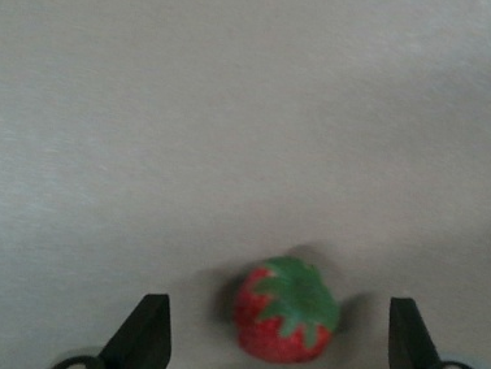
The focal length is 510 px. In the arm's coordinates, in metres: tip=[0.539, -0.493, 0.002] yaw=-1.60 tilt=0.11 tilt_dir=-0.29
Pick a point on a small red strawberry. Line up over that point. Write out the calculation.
Small red strawberry: at (287, 312)
Where the gripper would land: (279, 336)
Gap right in the picture ≈ 0.004 m
Gap up in the picture ≈ 0.012 m
Picture right, in the arm's axes = (cos(yaw), sin(yaw)) = (cos(-1.60), sin(-1.60)) = (-0.029, -1.000)
Picture up, in the arm's axes = (-sin(yaw), cos(yaw)) = (1.000, -0.029)
Move = gap right × picture right + gap up × picture up = 0.004 × (-0.029, -1.000) + 0.012 × (1.000, -0.029) = (0.012, -0.004) m
Target = tip + move = (0.539, -0.493) + (0.012, -0.004) = (0.551, -0.497) m
Length of the move = √(0.012² + (-0.004)²) = 0.013 m
Lined up before moving (within 0.02 m)? 0.013 < 0.02, so yes
